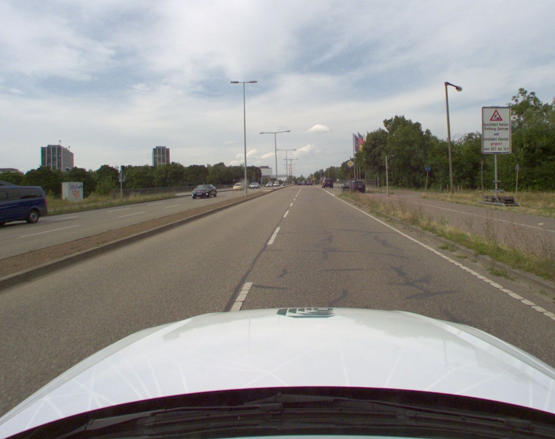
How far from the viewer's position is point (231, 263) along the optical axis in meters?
6.86

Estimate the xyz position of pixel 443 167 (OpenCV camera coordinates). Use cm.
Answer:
(2024, -624, 4012)

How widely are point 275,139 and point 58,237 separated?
2122 inches

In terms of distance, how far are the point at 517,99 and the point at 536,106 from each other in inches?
190

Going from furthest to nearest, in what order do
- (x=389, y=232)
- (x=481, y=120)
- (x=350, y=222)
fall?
(x=481, y=120), (x=350, y=222), (x=389, y=232)

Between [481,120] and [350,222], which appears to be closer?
[350,222]

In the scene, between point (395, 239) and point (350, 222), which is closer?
point (395, 239)

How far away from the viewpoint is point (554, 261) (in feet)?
16.5

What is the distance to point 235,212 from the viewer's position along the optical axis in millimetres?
17159

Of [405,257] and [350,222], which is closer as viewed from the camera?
[405,257]

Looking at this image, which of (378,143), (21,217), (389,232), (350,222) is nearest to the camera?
(389,232)

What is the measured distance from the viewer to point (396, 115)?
46279 millimetres

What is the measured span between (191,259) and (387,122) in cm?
4467

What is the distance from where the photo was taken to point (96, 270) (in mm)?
6547

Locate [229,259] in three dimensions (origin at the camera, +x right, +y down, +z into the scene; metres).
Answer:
(-0.92, 0.75, 7.05)

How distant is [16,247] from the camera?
32.6ft

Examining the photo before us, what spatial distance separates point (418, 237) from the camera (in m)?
8.95

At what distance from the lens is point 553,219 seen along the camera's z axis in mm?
9543

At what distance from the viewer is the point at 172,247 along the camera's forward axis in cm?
852

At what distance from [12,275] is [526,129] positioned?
4338 centimetres

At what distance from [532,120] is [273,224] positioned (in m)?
35.1

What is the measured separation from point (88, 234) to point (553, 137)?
3906 cm

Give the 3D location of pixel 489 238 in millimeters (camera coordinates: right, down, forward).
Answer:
(4595, 396, 7215)
